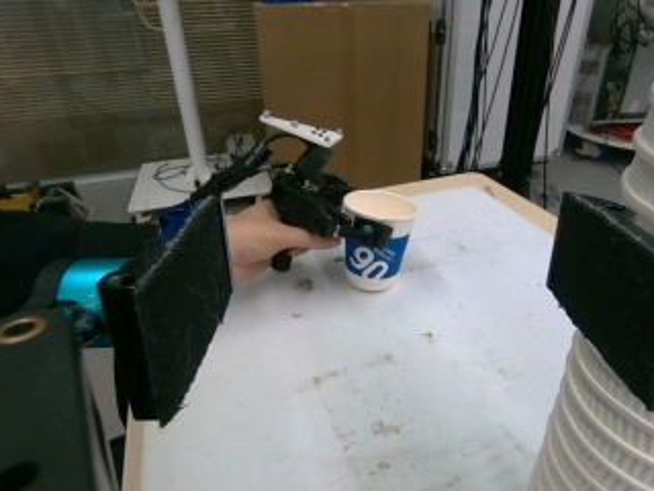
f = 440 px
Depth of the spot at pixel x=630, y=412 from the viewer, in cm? 14.9 cm
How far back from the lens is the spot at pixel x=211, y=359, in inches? 16.5 in
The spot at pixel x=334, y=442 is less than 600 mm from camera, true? yes
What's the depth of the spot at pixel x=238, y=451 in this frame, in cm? 33.3 cm
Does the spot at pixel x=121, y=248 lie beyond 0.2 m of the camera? yes
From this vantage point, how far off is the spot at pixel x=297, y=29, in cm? 175.9 cm
